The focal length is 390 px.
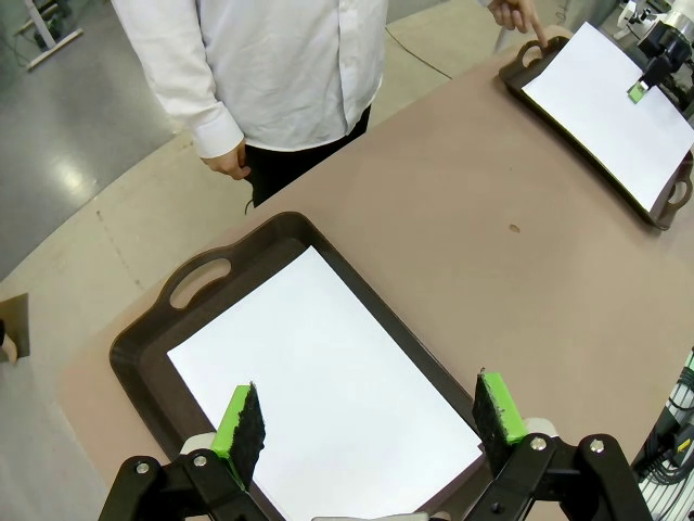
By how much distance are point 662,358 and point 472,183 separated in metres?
0.39

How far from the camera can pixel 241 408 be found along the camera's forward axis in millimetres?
118

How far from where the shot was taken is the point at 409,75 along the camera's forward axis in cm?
177.4

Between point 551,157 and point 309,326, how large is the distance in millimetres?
447

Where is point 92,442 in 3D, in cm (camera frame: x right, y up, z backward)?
(-30.2, -21.4, -36.6)

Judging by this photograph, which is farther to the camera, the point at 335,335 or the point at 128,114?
the point at 128,114

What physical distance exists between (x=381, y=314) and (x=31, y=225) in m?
1.78

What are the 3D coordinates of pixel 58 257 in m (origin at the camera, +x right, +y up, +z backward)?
(-1.206, 0.025, -1.338)

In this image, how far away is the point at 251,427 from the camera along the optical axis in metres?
0.12

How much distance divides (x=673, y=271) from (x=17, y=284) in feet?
6.98

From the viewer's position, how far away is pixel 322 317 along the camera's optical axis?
0.43 metres

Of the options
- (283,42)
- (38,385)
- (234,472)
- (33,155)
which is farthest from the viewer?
(33,155)

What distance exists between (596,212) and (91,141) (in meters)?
2.00

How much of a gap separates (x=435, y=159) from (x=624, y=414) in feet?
1.45

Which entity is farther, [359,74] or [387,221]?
[359,74]

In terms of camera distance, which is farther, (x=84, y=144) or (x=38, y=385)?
(x=84, y=144)

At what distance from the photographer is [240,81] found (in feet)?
1.67

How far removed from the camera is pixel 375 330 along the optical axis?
1.408 feet

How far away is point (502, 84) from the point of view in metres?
0.60

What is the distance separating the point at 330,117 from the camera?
627mm

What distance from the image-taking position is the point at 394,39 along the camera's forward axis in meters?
1.88

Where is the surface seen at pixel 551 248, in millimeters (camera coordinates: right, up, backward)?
(281, 21, -485)

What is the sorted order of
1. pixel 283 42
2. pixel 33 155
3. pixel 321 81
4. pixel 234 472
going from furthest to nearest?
pixel 33 155 → pixel 321 81 → pixel 283 42 → pixel 234 472
